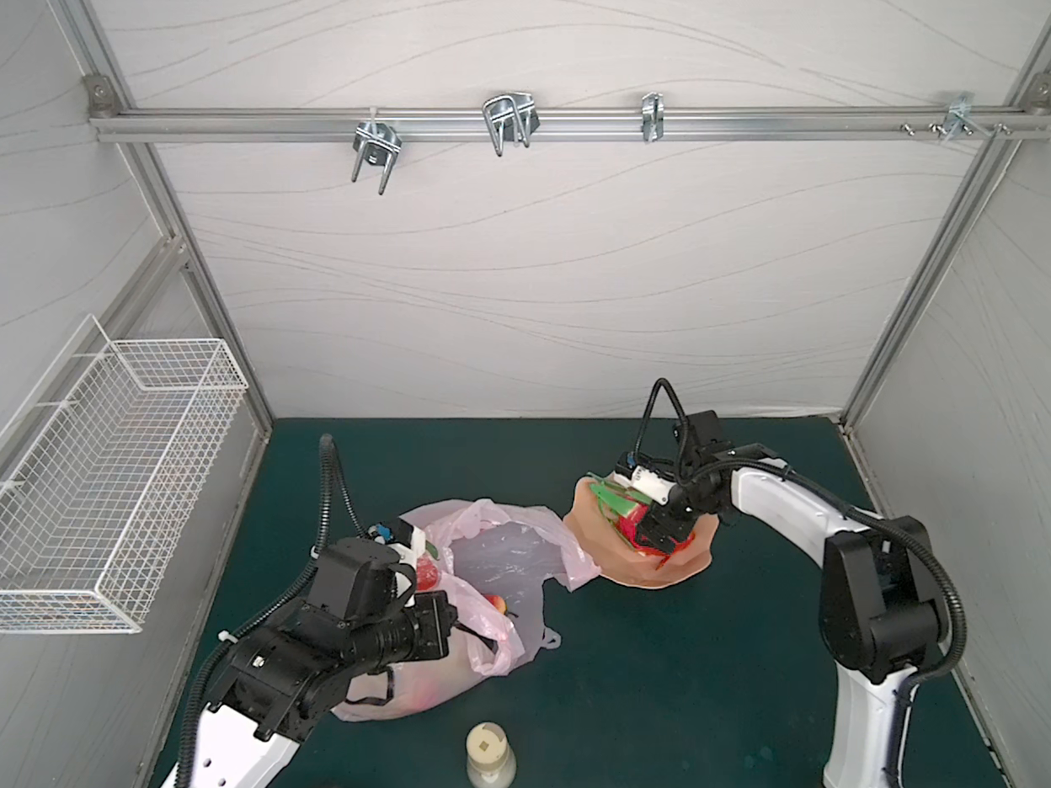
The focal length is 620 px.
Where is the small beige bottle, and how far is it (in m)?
(492, 765), 0.737 m
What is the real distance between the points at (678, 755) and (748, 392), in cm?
70.0
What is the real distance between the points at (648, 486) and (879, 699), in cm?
41.8
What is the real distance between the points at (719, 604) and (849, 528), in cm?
45.8
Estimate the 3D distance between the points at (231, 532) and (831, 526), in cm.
100.5
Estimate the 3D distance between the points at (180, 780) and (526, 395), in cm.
98.8
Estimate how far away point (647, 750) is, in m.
0.83
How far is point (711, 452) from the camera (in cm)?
81.8
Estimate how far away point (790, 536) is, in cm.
65.0
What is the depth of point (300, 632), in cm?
52.5
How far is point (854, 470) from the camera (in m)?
1.18
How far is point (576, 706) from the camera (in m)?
0.89
